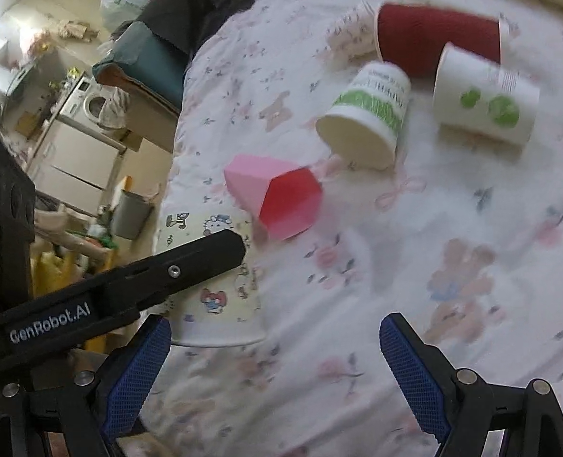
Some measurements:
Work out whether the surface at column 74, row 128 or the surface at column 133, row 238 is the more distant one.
surface at column 74, row 128
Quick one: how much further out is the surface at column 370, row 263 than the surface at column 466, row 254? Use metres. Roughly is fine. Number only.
0.05
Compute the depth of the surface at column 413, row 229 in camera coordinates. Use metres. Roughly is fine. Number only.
0.21
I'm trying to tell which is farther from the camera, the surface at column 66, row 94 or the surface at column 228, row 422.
surface at column 66, row 94
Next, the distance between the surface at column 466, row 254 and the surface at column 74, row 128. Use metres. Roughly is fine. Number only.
2.92
